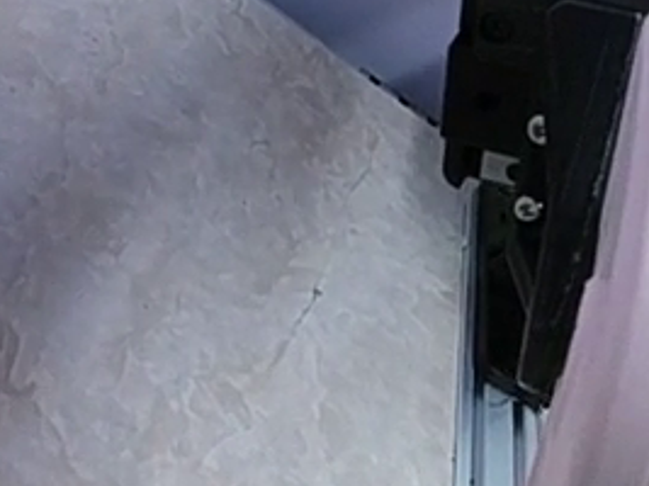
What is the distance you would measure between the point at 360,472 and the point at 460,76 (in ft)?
0.789

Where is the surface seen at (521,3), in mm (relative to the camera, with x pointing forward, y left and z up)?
(179, -43, 52)

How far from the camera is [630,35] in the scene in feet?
0.516

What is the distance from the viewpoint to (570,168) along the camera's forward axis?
0.150 meters

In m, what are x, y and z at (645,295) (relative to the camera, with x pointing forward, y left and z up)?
(0.068, -0.027, -0.005)

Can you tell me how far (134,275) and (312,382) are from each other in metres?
0.097

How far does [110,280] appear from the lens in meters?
0.369

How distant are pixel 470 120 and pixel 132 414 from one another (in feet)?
0.654

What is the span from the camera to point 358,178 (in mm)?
545

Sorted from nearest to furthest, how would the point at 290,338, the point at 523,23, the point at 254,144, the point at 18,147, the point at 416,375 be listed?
the point at 523,23
the point at 18,147
the point at 290,338
the point at 416,375
the point at 254,144

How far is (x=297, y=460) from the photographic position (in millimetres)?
370

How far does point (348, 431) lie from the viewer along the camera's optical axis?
400 mm

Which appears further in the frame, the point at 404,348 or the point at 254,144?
the point at 254,144

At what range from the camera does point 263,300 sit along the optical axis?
0.422 m

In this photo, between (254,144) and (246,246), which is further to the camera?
(254,144)

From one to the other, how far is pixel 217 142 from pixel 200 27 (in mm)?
105

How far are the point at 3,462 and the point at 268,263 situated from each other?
191 mm

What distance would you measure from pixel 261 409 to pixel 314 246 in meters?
0.123

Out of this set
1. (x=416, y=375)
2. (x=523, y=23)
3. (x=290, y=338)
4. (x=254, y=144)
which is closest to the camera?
(x=523, y=23)

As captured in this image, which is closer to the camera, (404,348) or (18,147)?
(18,147)

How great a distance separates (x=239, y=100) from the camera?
1.696 feet

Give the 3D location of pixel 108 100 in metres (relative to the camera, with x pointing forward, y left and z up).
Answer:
(0.441, 0.115, 0.073)

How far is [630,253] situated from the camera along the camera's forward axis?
7.2 centimetres
